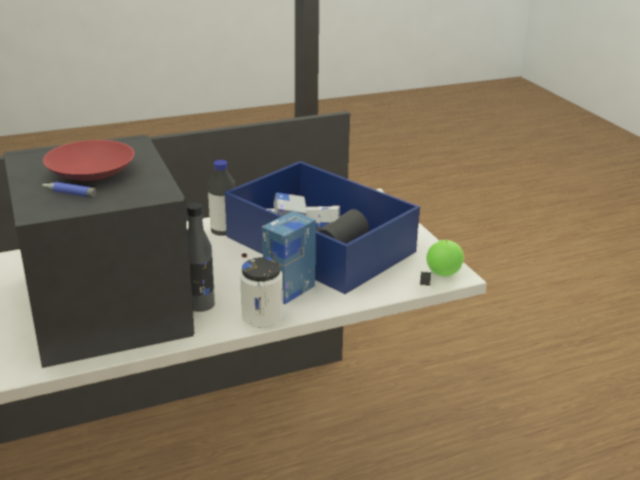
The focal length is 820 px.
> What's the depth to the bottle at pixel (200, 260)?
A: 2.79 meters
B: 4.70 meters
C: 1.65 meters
C
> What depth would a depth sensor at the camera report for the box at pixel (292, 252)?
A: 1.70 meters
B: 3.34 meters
A
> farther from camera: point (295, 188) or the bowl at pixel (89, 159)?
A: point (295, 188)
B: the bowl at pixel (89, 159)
A
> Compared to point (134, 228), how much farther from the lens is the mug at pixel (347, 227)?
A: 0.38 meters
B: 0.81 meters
A
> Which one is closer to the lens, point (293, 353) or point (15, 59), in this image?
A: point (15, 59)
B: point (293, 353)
B
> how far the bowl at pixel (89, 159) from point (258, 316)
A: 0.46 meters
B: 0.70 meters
A
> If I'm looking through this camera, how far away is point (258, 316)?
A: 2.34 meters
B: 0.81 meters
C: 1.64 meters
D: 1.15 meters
C
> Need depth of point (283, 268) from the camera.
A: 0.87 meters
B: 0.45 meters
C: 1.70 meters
C
